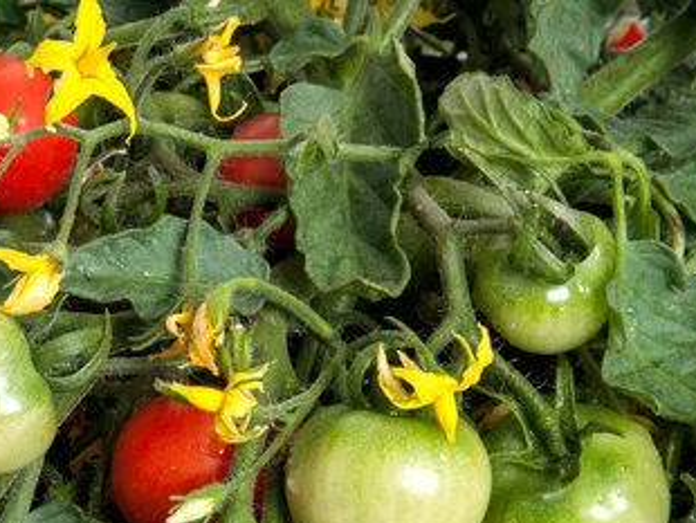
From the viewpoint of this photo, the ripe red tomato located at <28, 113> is 48.6 cm away.
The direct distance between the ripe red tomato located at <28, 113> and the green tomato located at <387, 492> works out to 11.9 cm.
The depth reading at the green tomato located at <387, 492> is 43.9 cm.
